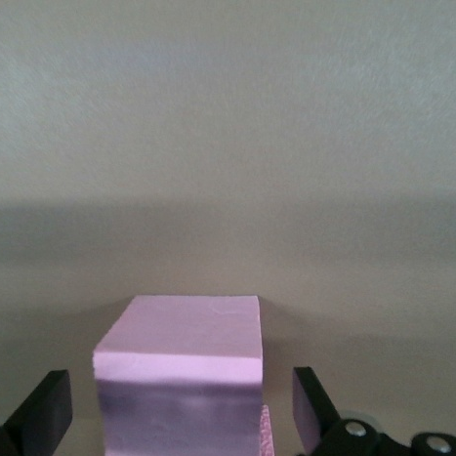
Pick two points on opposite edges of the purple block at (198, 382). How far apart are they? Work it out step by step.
Real span ≈ 5.8 cm
Edge pixels: (97, 382), (261, 382)
Span in the image = 261 − 97 = 164 px
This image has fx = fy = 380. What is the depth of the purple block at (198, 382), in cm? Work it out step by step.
Depth = focal length × real span / span in the image = 380 × 5.8 / 164 = 13.4 cm
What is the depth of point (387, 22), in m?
0.159
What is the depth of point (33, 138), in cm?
18.1
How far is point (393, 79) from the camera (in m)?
0.163
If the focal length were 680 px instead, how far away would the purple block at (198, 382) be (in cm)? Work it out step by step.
Depth = focal length × real span / span in the image = 680 × 5.8 / 164 = 24.0 cm
